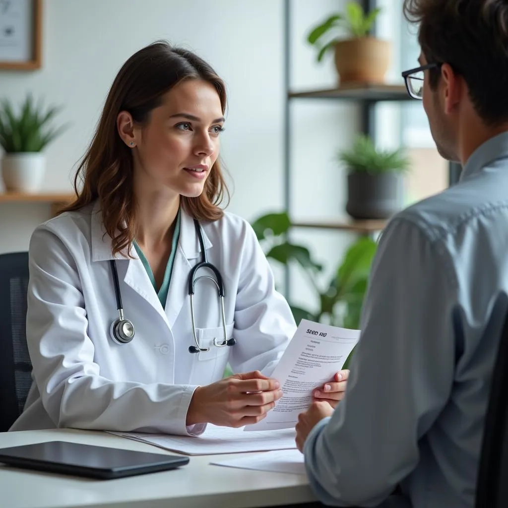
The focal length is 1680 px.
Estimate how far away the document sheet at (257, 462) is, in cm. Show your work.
Edges: (210, 463), (304, 469)
True span ≈ 14.0 cm
Apparent span = √((304 − 210)² + (469 − 463)²) = 94 px
Distance from the camera = focal length × true span / apparent span = 1680 × 14.0 / 94 = 250.2 cm
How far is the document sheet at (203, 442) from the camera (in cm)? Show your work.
Edges: (114, 435), (294, 435)
True span ≈ 28.0 cm
Apparent span = 294 − 114 = 180 px
Distance from the camera = focal length × true span / apparent span = 1680 × 28.0 / 180 = 261.3 cm
